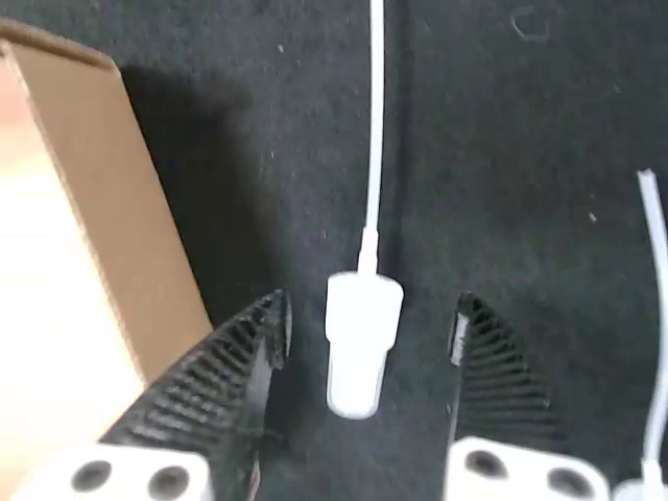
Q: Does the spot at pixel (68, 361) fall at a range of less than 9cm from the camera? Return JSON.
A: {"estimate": false}
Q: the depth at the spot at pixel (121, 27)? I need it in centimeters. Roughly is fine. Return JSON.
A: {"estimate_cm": 15}
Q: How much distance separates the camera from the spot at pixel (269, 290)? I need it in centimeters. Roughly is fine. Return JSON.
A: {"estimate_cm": 17}
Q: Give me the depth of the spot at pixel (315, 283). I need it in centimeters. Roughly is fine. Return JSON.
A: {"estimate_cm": 16}
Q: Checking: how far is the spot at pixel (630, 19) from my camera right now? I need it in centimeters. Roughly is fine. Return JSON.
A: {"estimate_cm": 14}
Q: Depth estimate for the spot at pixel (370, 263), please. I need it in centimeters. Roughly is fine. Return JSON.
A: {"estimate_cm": 16}
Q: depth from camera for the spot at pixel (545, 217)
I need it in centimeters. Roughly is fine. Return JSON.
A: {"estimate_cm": 15}
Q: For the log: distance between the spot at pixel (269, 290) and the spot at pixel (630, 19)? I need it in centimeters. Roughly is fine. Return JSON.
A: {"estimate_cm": 14}
